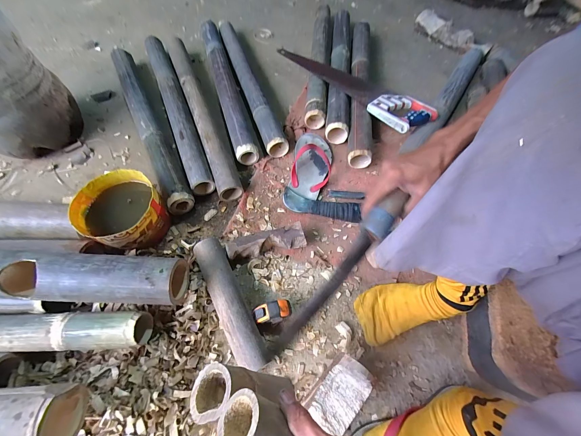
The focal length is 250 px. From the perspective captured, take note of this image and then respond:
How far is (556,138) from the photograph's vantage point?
0.15m

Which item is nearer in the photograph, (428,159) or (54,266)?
(428,159)

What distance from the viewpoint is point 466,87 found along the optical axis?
2.363ft

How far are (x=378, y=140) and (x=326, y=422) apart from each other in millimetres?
618

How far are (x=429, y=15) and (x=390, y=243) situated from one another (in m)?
0.98

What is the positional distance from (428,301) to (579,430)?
253 millimetres

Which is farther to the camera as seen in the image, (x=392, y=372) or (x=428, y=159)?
(x=392, y=372)

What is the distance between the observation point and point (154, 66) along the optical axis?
0.80 metres

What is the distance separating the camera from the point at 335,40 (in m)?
0.76

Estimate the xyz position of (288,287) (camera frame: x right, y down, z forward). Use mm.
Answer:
(-4, 142, 514)

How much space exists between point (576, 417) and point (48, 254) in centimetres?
65.2

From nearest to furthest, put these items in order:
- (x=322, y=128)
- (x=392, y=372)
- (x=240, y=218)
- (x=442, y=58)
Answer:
(x=392, y=372)
(x=240, y=218)
(x=322, y=128)
(x=442, y=58)

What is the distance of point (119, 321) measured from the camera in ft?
1.31

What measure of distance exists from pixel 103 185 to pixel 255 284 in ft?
1.23

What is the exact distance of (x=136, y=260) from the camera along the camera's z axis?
411mm

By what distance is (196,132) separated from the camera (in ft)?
2.12

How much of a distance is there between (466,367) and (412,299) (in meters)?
0.15

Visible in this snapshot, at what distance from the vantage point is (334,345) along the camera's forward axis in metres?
0.47

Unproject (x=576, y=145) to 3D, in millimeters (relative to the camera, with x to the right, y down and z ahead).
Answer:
(165, -42, 146)

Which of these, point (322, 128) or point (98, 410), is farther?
point (322, 128)

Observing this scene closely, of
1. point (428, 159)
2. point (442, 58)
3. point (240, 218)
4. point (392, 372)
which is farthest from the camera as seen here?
point (442, 58)

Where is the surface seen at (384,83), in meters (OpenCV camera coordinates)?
(0.292, -0.418, 0.791)

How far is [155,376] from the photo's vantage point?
418mm
